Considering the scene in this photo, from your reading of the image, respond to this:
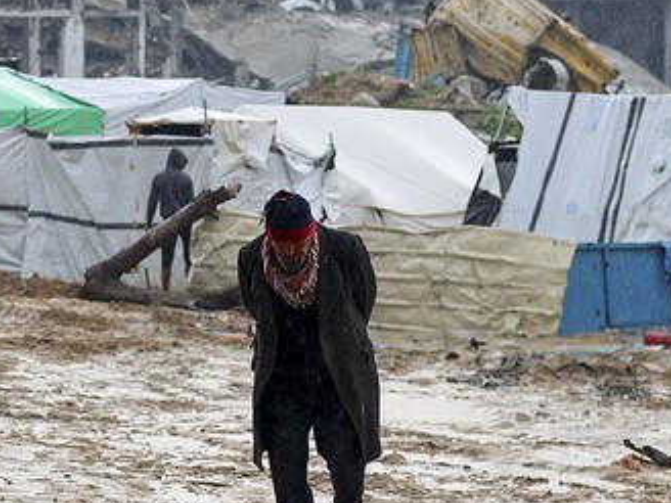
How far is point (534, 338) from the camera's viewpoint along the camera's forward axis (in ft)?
59.2

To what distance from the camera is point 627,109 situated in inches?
860

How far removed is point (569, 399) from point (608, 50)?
141ft

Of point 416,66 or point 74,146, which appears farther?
point 416,66

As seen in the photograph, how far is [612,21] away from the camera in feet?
192

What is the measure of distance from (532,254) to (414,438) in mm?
5791

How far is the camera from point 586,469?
11433 millimetres

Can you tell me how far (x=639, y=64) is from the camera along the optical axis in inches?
2281

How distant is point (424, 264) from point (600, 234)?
12.6 feet

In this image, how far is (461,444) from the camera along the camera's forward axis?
40.7 feet

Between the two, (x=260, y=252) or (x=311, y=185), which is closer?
(x=260, y=252)

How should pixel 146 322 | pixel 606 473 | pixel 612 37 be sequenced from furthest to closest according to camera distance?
pixel 612 37 → pixel 146 322 → pixel 606 473

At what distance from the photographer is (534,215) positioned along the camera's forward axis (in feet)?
73.0

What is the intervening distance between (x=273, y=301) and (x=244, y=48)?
144ft

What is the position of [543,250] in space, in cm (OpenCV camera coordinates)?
(181, -1, 1813)

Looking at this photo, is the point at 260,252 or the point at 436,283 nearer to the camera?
the point at 260,252

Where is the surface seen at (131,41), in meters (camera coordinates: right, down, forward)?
(-5.15, -5.30, 52.35)

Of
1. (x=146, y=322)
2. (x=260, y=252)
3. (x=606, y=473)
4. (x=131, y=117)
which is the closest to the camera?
(x=260, y=252)

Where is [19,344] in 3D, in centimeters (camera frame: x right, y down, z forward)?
(-249, 73, 1635)

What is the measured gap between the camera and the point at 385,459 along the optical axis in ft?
37.8

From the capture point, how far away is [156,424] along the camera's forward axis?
12.7 meters

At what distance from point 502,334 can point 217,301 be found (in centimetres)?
269

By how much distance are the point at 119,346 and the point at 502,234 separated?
11.9ft
